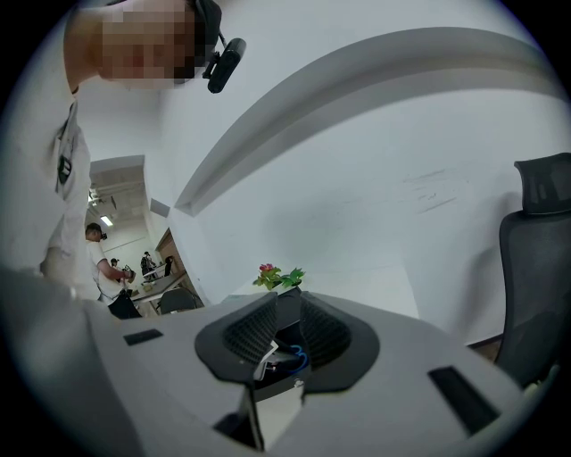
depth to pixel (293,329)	30.3 cm
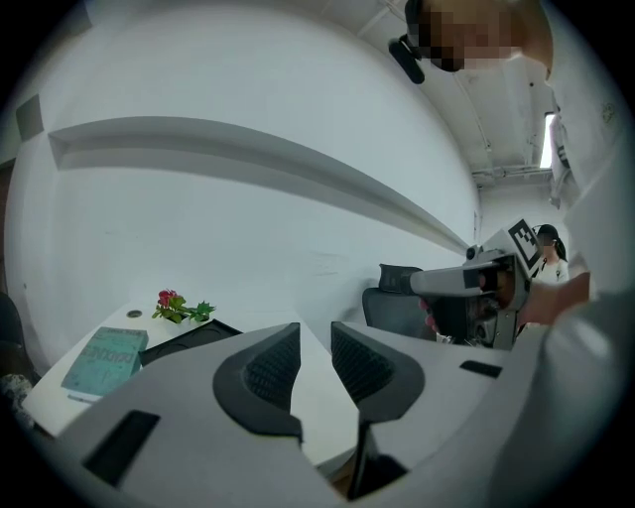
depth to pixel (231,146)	50.2 cm
